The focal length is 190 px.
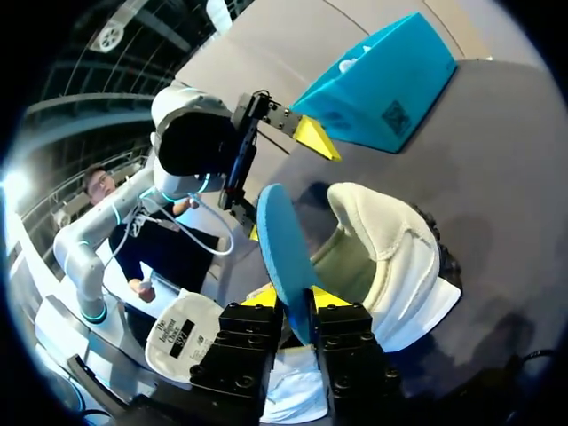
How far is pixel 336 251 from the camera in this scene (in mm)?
137

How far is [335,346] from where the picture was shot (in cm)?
6.3

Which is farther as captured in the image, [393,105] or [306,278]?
[393,105]

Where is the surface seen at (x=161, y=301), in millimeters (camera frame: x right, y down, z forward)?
(-2092, 1290, 2132)

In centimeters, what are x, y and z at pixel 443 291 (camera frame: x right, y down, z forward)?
(10.4, 5.2, 9.5)

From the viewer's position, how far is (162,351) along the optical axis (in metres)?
0.081

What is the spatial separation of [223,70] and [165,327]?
1.743 metres

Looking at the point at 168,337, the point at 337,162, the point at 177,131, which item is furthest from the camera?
the point at 337,162

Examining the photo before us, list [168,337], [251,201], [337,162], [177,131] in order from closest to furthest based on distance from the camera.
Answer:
[168,337], [177,131], [337,162], [251,201]

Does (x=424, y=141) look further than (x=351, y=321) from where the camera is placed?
Yes

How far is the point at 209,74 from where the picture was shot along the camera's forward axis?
3.558 ft

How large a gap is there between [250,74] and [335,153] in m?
1.648

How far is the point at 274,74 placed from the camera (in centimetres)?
127.4

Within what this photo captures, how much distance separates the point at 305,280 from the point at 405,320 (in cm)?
7.2

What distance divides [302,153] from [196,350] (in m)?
0.637

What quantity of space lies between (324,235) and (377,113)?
20.2 centimetres

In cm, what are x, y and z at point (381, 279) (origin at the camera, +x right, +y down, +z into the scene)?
(4.1, 3.0, 8.1)

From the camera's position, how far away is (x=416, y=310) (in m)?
0.092

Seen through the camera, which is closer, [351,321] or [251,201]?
[351,321]

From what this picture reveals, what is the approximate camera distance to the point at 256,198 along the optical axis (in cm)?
191.4

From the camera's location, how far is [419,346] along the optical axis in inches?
3.96

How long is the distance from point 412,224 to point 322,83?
579 mm

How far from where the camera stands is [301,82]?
1.361 metres
